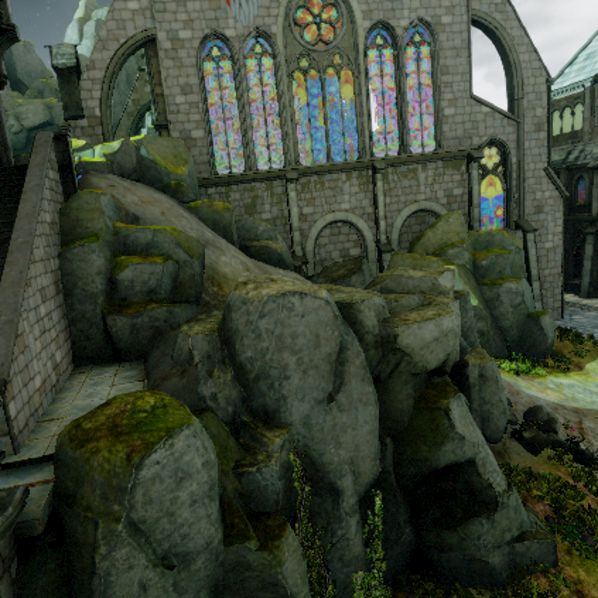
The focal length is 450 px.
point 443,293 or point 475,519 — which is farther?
point 443,293

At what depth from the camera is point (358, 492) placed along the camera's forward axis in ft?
35.0

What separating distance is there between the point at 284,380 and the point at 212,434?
72.5 inches

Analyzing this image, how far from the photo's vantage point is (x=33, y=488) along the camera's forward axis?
22.5ft

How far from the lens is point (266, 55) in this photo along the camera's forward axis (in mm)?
45624

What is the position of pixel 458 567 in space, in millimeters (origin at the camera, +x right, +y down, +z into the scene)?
(3808, 6556, 11516)

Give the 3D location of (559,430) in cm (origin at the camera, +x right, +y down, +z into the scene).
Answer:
(877, 452, 1666)

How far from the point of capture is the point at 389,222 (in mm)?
26171

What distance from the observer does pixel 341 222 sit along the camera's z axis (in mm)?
25429

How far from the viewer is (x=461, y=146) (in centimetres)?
2693

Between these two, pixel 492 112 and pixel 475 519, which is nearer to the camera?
pixel 475 519

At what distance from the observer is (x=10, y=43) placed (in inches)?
621

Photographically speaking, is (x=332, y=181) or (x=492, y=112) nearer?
(x=332, y=181)

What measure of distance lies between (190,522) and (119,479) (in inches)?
57.8

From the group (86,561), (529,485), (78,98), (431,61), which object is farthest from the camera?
(431,61)

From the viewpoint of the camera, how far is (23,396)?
330 inches

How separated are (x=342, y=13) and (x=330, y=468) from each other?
2320cm

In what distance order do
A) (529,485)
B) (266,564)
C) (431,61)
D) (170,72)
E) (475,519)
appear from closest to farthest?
(266,564) < (475,519) < (529,485) < (170,72) < (431,61)

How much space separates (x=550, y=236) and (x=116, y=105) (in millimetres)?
35026

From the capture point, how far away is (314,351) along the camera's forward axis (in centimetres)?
990

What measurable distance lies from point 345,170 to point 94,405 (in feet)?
62.9

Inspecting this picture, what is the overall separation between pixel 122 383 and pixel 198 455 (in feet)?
14.9

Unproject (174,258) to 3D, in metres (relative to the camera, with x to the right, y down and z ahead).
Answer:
(-4.14, -1.34, 14.50)
